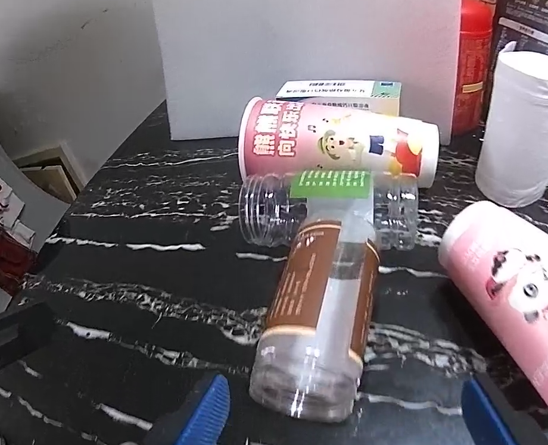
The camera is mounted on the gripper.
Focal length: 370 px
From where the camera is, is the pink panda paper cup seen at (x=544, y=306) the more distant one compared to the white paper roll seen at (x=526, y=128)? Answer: No.
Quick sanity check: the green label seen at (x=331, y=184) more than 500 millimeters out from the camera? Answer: No.
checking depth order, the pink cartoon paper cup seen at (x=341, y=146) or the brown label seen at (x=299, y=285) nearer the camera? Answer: The brown label is nearer.
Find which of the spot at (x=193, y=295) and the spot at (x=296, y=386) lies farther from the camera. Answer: The spot at (x=193, y=295) is further.
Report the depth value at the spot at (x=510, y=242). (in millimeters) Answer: Close to 180 millimeters.
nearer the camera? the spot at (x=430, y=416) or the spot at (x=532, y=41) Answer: The closer one is the spot at (x=430, y=416).
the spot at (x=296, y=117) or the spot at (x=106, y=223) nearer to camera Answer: The spot at (x=296, y=117).
